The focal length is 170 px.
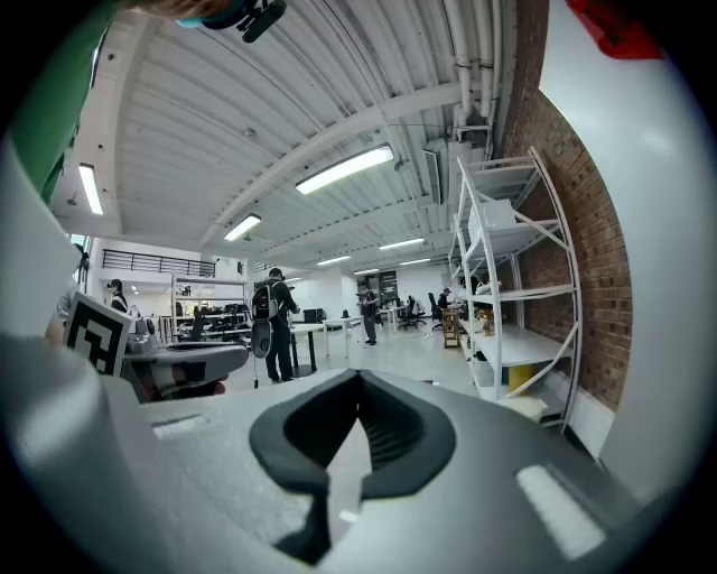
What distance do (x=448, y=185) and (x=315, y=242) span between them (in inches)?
142.13

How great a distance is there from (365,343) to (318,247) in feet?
10.08

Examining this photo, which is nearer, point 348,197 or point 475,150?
point 475,150

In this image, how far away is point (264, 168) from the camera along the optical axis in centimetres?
180.0

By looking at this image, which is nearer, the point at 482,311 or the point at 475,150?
the point at 475,150

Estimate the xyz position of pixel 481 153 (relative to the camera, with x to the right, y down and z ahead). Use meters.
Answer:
(1.336, -1.521, 1.329)

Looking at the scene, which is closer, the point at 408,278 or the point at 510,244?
the point at 510,244

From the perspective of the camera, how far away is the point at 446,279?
5015 millimetres

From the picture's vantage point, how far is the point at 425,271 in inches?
208.42

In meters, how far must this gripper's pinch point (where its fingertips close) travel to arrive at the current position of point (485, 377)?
1.72

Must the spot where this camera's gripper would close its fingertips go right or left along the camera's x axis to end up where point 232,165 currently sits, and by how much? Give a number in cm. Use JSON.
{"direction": "left", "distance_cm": 164.3}

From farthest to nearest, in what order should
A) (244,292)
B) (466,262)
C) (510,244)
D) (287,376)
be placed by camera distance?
(244,292) → (287,376) → (466,262) → (510,244)

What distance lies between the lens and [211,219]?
2558mm

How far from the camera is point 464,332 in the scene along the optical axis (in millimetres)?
3080

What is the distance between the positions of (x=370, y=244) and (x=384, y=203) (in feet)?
6.68

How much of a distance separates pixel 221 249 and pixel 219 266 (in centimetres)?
101.2

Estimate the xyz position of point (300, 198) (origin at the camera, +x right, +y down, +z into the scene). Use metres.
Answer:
(-1.019, -1.560, 2.604)

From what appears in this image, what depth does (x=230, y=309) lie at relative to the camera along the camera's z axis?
11.833 feet

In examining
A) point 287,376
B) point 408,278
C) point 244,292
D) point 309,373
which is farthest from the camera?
point 408,278

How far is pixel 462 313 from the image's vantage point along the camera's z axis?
9.041 feet

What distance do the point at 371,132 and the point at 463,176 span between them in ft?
4.13

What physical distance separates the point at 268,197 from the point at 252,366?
10.097 ft

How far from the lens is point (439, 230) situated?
449.3cm

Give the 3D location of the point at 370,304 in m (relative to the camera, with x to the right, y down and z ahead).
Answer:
(0.233, 0.338, 4.006)

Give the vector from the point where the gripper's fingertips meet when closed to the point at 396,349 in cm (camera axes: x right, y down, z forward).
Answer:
(77.6, 122.4, 341.1)

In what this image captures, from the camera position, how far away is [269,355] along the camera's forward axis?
194.1cm

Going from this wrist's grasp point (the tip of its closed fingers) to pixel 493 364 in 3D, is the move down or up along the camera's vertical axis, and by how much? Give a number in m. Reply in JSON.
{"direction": "down", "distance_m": 0.418}
